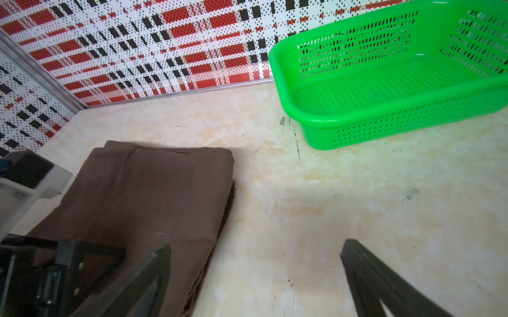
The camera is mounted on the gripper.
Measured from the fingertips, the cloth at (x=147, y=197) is 27.8 centimeters away.
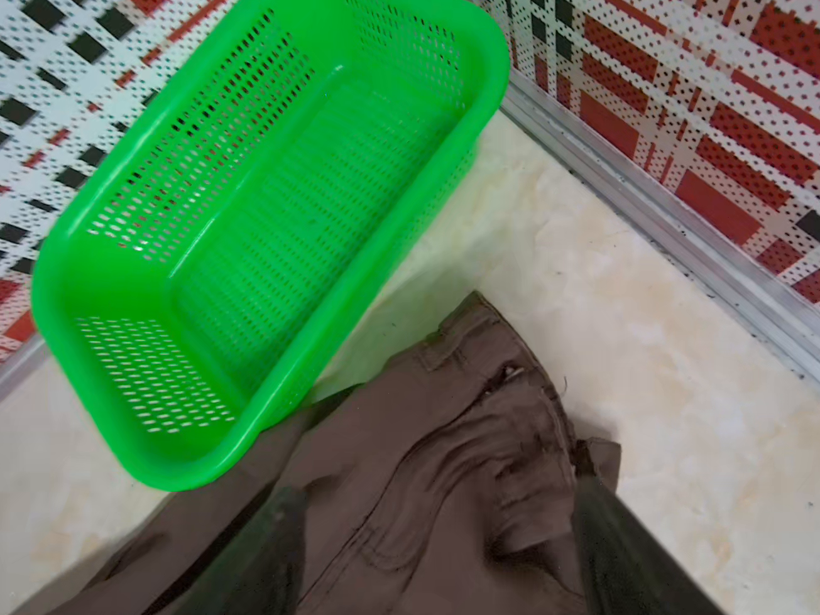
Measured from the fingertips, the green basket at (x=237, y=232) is 40.0 centimeters away.
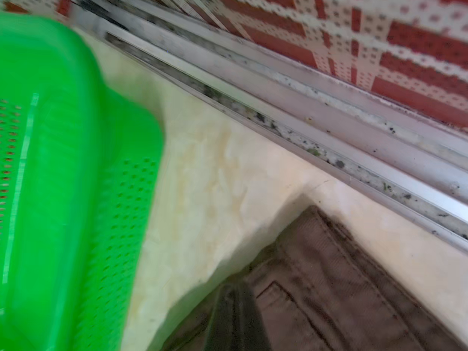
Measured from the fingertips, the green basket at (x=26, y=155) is 32.5 centimeters away.
